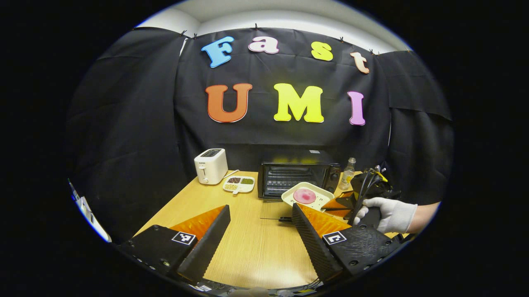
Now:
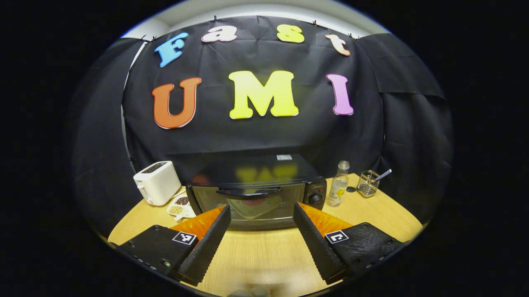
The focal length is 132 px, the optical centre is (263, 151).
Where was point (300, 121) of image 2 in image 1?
[324, 127]
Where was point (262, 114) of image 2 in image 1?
[297, 119]
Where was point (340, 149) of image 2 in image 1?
[352, 152]
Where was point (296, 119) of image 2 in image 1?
[321, 125]
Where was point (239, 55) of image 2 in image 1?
[281, 69]
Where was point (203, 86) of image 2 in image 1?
[253, 91]
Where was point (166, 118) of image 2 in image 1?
[220, 114]
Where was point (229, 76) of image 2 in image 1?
[275, 87]
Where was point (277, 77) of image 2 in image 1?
[310, 91]
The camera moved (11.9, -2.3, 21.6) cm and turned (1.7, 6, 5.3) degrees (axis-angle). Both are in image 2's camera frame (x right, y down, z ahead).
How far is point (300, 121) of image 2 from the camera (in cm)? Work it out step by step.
Same point in image 1: (324, 127)
Lens distortion: too large to triangulate
Depth ≈ 61.5 cm
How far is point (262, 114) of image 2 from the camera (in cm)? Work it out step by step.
Same point in image 1: (297, 119)
Lens distortion: too large to triangulate
Depth ≈ 59.6 cm
